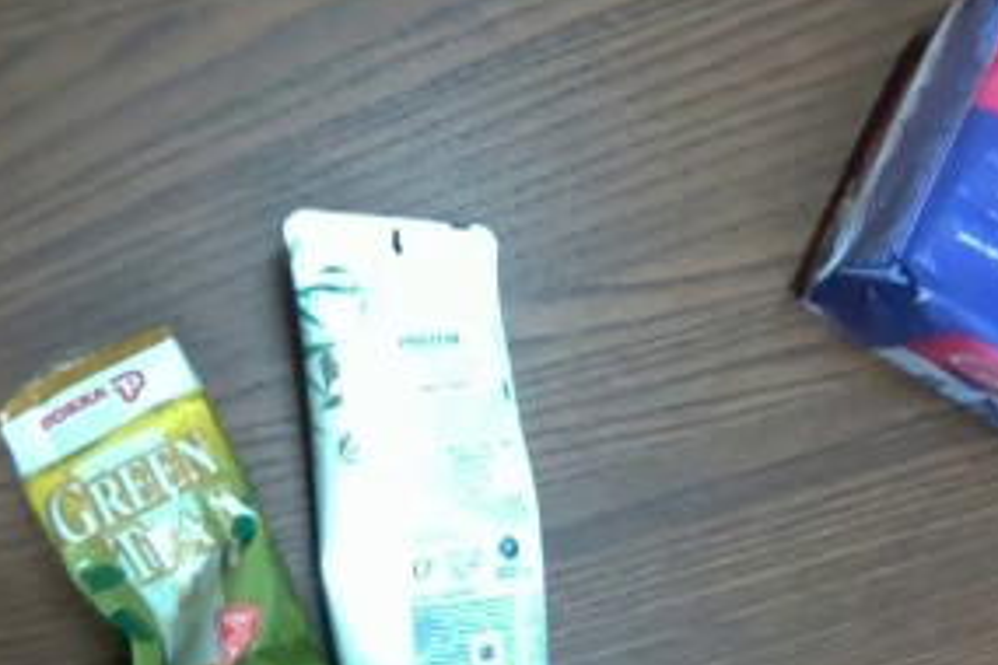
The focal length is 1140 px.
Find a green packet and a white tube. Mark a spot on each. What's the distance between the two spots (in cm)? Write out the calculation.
Green packet: at (134, 484), depth ≈ 30.0 cm
White tube: at (428, 526), depth ≈ 31.8 cm
Offset in the image plane ≈ 7.9 cm
Depth offset = 31.8 - 30.0 = 1.8 cm
Straight-line distance = √(offset in the image plane² + depth offset²) = √(7.9² + 1.8²) = 8.1 cm
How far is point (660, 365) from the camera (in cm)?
36.9
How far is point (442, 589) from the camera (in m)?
0.314
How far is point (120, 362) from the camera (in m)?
0.306
